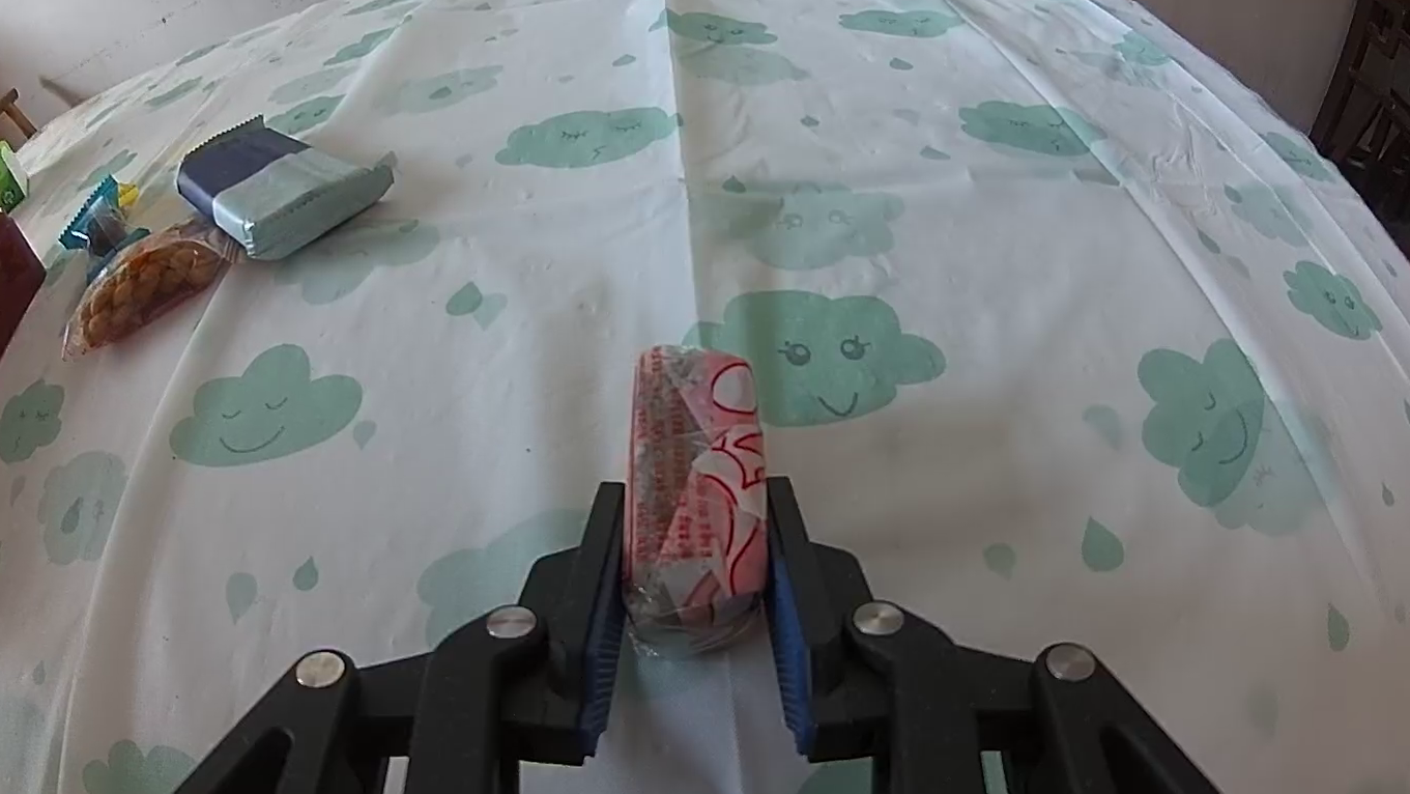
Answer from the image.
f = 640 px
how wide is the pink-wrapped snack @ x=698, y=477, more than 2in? No
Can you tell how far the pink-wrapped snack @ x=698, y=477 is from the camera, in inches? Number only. 4.0
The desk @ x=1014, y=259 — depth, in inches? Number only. 7.0
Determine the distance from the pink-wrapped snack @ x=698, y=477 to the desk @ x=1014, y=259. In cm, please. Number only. 13.3
